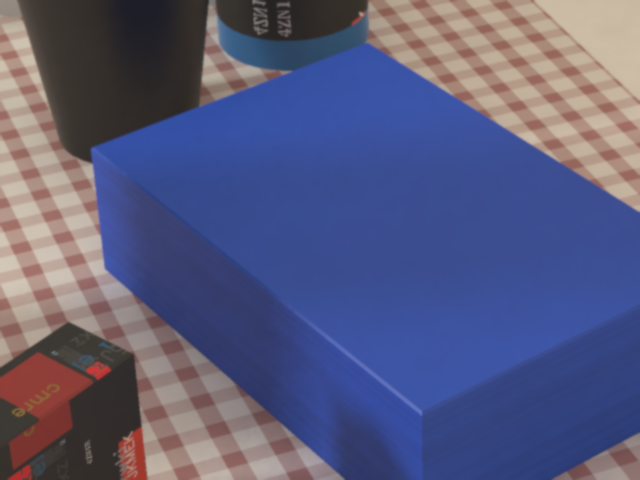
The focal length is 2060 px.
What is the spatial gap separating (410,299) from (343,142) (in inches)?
4.01

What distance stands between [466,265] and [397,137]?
0.282 ft

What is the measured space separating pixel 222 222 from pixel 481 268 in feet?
0.307

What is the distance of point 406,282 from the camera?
2.237 ft

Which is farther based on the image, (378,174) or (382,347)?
(378,174)

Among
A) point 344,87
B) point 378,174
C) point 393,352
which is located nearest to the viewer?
point 393,352

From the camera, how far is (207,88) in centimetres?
90.5

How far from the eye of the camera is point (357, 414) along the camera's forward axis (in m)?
0.660

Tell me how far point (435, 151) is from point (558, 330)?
11.6cm

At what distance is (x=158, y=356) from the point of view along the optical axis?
0.745 meters

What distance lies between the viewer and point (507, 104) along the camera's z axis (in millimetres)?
885

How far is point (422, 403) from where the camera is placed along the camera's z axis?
0.629 m

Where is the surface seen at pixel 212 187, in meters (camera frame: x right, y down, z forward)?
(-0.038, -0.019, 0.734)

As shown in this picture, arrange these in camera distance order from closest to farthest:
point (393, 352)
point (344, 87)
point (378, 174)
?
point (393, 352) → point (378, 174) → point (344, 87)

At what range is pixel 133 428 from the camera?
0.646 m

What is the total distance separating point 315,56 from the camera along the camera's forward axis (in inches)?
35.96

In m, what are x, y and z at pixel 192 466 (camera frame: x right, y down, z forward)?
(-0.043, 0.076, 0.694)

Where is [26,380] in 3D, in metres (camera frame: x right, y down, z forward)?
(-0.089, 0.043, 0.623)

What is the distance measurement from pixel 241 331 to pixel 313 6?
0.233 meters

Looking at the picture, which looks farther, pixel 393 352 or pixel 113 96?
pixel 113 96

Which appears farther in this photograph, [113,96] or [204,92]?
[204,92]

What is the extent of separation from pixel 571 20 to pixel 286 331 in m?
1.760

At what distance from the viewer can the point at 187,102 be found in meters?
0.851
